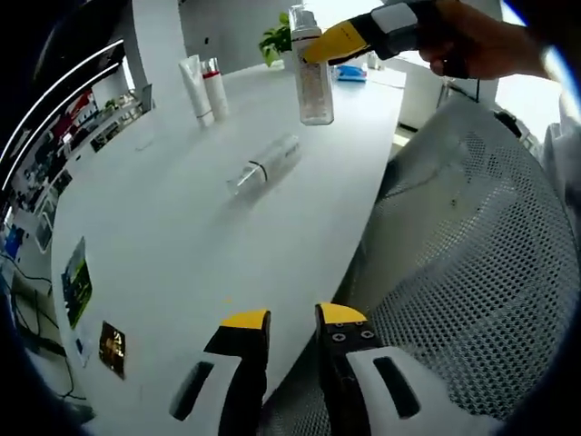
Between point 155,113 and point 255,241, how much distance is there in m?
0.916

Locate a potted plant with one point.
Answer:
[277, 41]

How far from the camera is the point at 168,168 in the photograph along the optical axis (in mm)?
296

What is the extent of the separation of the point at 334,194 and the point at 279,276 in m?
0.117

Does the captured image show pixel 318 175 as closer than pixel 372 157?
Yes

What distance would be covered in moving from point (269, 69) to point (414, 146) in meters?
1.111

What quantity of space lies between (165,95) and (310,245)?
3.006m

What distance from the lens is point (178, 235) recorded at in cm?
20.2

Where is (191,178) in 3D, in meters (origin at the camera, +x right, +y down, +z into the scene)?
(-0.162, -0.062, 0.268)

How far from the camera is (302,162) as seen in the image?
270 mm

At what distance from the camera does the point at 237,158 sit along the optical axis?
0.289 metres

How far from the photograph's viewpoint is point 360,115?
1.252 ft

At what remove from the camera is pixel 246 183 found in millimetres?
219

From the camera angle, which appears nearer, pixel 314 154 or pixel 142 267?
pixel 142 267

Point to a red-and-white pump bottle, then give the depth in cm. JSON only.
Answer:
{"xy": [216, 89], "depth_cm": 34.2}

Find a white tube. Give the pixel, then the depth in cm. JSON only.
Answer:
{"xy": [195, 86], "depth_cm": 29.7}

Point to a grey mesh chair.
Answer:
[473,254]

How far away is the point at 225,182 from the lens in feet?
0.834

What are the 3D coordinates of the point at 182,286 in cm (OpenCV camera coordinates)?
(-11.4, 7.0, 16.3)

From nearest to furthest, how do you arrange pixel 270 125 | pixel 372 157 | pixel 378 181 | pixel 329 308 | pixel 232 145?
pixel 329 308
pixel 378 181
pixel 372 157
pixel 232 145
pixel 270 125

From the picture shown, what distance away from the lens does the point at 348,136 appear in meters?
0.315
